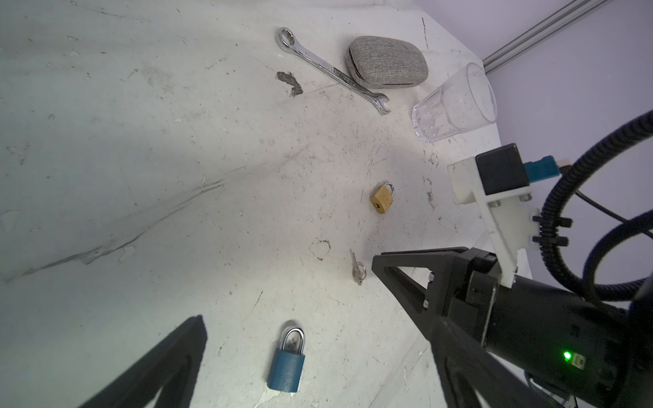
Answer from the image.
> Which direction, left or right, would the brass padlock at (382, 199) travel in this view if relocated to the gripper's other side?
left
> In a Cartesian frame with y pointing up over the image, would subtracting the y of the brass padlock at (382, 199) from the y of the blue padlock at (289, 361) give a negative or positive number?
negative
